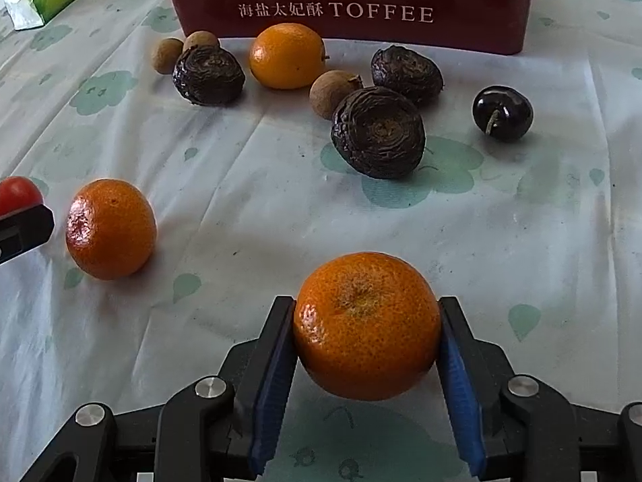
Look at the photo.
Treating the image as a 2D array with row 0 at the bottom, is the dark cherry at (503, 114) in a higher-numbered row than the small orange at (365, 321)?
yes
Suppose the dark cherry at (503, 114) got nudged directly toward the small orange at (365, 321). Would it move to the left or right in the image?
left
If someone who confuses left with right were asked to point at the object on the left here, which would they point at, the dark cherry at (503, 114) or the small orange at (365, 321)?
the dark cherry
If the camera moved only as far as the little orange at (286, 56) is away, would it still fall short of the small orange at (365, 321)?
no
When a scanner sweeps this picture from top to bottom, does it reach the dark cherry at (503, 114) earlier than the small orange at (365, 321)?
yes
